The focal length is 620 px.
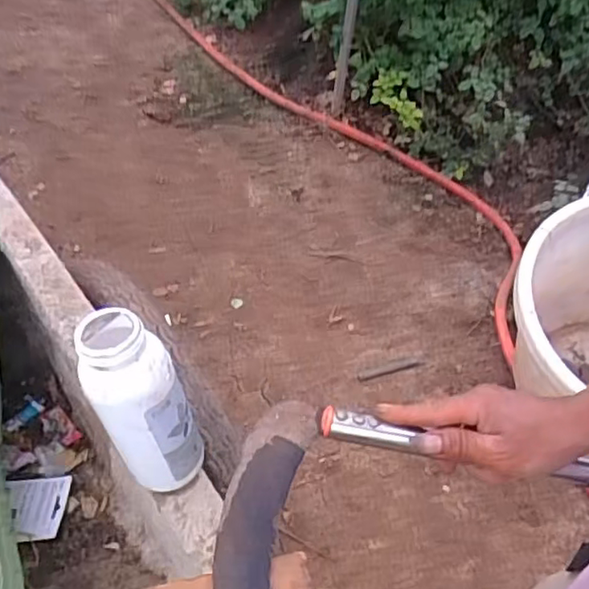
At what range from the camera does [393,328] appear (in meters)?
1.611

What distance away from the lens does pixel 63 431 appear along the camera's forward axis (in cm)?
98.5

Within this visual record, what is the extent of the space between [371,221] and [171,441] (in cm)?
150.1

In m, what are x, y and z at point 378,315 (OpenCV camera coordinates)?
(0.226, 0.060, 1.641)

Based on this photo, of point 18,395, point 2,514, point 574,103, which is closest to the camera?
point 2,514

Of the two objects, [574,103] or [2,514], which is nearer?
[2,514]

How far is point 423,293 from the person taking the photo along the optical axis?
1.689 metres

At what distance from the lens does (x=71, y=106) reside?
2.386 m

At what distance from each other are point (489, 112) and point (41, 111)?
5.263 ft

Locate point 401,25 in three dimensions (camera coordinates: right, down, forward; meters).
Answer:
(0.343, -0.845, 2.019)

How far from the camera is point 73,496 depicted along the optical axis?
2.997 ft

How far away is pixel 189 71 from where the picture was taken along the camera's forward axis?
2.563 m

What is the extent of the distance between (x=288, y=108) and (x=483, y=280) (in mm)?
982

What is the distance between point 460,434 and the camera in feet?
1.467

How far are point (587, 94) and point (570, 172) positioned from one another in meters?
0.279

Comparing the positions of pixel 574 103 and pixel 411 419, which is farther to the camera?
pixel 574 103

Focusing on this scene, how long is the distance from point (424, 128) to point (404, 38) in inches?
11.39

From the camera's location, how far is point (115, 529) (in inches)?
33.80

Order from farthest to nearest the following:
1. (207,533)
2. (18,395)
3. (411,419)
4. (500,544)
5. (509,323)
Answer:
1. (509,323)
2. (500,544)
3. (18,395)
4. (207,533)
5. (411,419)

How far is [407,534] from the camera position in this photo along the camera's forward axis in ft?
4.126

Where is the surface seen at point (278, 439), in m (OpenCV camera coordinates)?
(-0.011, 0.111, 0.459)

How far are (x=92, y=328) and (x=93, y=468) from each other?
0.576m
